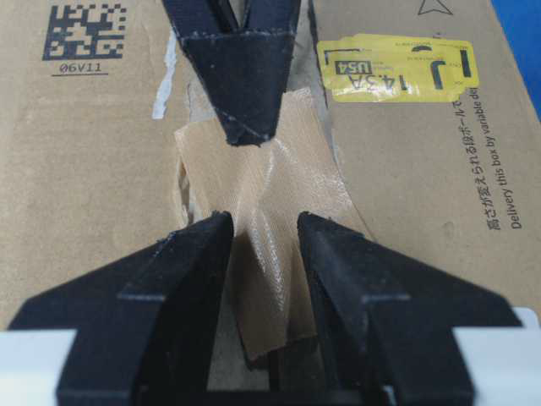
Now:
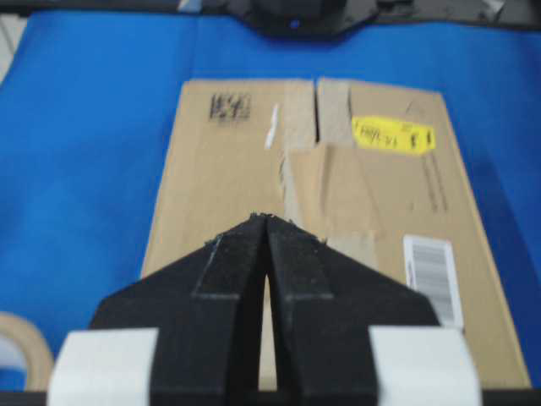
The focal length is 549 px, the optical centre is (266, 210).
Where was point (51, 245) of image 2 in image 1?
out of view
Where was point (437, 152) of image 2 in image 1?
[483, 95]
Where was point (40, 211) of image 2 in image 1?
out of view
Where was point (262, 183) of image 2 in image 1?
[148, 212]
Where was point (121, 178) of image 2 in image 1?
out of view
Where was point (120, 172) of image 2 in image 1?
out of view
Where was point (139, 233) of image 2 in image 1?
out of view
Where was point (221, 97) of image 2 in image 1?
[67, 12]
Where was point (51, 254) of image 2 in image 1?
out of view
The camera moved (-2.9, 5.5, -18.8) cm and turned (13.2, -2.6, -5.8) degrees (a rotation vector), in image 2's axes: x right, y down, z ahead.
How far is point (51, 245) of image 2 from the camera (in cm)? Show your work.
In image 1: out of view, so can't triangulate
Depth by eye ≈ 45.5 cm
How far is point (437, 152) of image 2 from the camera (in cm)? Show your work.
In image 1: (483, 95)
Lens distortion: small
Without the rotation = (483, 95) rotated by (-13.2, 2.6, 5.8) degrees = (513, 246)
Shift in y = 246 − 152 = 94 px
Pixels from centre = 246 − 210 = 36 px
Depth = (focal length × move down − pixels from centre × move ahead) / shift = (549 × 5.5 − 36 × (-18.8)) / 94 = (3019.5 − (-676.8)) / 94 = 3696.3 / 94 = 39.3 cm
